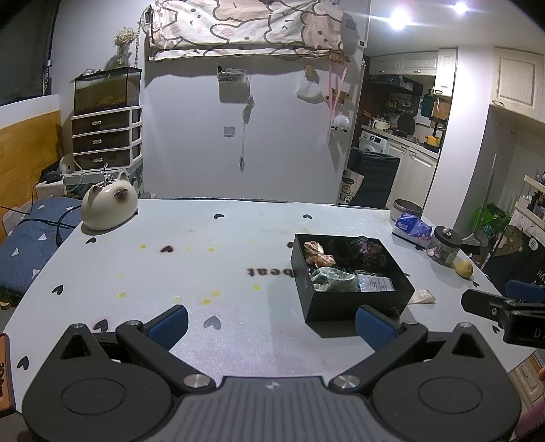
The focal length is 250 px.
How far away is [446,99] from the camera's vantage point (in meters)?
1.582

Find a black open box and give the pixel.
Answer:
(354,307)

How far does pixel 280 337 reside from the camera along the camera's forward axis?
15.03 inches

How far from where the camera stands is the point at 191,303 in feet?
1.369

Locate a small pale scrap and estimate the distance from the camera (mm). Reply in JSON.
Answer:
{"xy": [422, 296], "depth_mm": 477}

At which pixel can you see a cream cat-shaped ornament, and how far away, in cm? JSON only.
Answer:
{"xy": [109, 205], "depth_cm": 54.4}

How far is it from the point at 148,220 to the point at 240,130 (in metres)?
0.806

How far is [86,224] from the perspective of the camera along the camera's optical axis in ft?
1.780

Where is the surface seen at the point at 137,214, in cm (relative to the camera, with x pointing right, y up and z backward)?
(-38.4, 9.9, -65.5)

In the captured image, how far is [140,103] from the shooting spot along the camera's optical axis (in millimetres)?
1025

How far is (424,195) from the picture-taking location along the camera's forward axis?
200.9cm

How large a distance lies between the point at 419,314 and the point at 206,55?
1.304 meters

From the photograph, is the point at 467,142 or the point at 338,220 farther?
the point at 467,142

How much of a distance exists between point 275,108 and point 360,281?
3.512 feet

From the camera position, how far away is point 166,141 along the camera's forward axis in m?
1.174

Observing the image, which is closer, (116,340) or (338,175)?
(116,340)

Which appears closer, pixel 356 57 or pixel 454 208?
pixel 356 57

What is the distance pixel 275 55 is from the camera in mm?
972

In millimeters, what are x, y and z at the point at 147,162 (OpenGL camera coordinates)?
(-677, 470, -1218)

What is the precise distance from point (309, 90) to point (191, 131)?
0.649m
